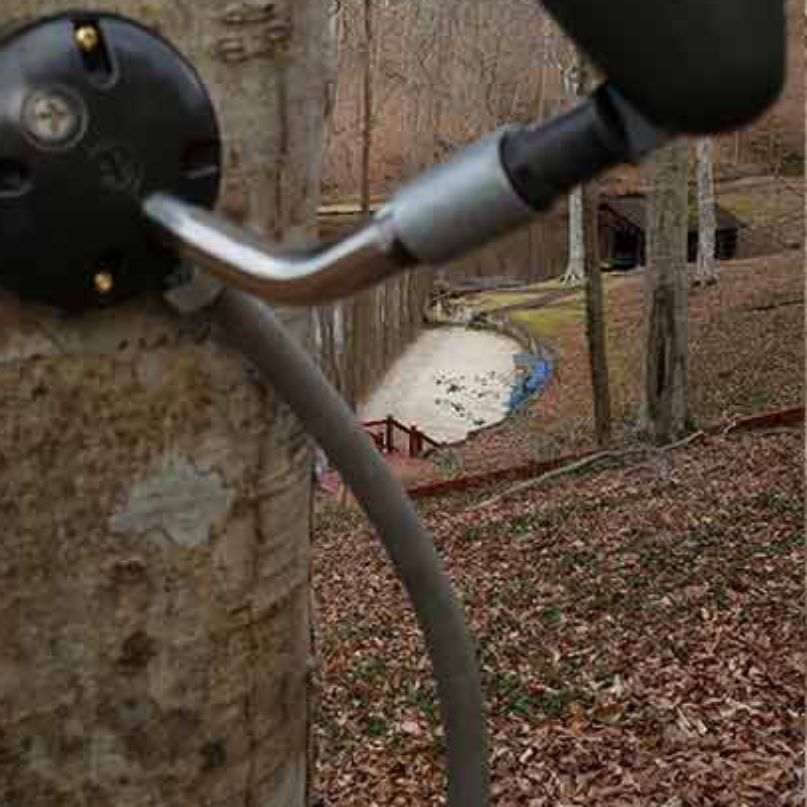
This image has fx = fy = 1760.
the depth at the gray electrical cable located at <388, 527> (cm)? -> 64.2
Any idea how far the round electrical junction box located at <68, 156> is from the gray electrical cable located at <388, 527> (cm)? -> 17.8
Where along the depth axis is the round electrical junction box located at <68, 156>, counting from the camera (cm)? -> 62.3
